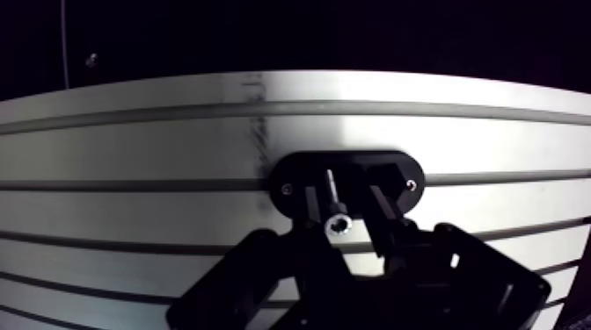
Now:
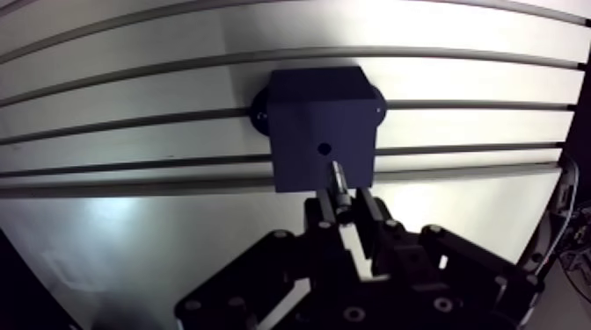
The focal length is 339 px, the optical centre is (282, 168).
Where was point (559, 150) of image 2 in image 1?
out of view
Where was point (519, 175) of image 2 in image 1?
out of view
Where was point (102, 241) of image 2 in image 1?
out of view
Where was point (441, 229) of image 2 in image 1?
on the gripper
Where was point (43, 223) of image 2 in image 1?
out of view
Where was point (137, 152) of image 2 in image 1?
out of view
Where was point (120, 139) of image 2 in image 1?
out of view
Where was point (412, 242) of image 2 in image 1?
on the gripper
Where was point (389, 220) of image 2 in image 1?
on the gripper
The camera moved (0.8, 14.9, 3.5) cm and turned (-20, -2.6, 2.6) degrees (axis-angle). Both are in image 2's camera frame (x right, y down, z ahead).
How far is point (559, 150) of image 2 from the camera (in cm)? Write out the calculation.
In image 1: out of view, so can't triangulate
Estimated depth ~ 30.4 cm
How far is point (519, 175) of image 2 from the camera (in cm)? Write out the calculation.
In image 1: out of view, so can't triangulate
Estimated depth ~ 31.5 cm
